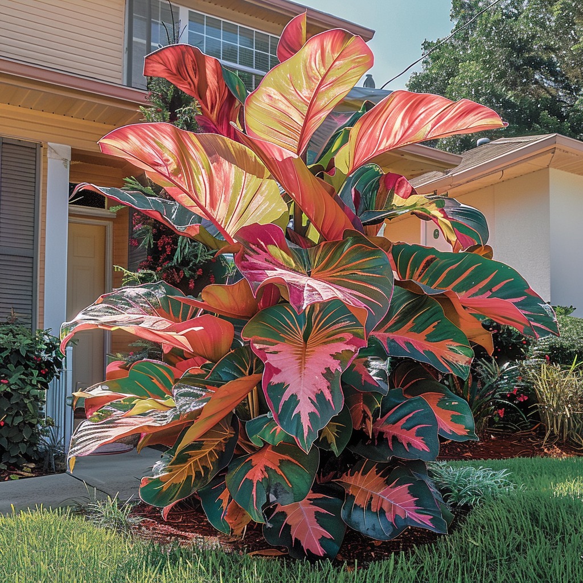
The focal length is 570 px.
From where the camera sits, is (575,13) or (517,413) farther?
(575,13)

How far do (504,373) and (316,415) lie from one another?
4672 millimetres

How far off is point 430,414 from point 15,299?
16.6ft

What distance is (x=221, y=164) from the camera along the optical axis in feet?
6.09

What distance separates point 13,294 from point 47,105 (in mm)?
1944

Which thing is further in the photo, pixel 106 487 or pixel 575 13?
pixel 575 13

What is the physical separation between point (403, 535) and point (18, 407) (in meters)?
3.21

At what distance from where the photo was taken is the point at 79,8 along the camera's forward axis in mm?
7461

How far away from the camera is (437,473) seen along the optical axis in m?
2.89

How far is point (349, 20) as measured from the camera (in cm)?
955

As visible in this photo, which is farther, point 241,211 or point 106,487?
point 106,487

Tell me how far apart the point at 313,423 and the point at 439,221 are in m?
1.31

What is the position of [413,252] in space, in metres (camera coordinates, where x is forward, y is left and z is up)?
(2.24, -0.48, 0.15)

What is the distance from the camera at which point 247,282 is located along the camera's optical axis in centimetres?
196

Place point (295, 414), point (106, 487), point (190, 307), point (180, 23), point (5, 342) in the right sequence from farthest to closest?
1. point (180, 23)
2. point (5, 342)
3. point (106, 487)
4. point (190, 307)
5. point (295, 414)

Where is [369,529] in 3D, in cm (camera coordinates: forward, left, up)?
(193, -27, -81)

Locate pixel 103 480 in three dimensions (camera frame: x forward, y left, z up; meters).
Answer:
(3.68, 1.22, -1.23)

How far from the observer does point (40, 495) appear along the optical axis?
3.35 meters

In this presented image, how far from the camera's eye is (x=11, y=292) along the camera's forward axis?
5832 millimetres

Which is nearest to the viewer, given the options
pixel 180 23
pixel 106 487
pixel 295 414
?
pixel 295 414

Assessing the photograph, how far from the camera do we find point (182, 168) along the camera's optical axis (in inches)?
70.7

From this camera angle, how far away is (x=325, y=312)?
6.17 ft

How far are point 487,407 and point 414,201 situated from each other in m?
3.76
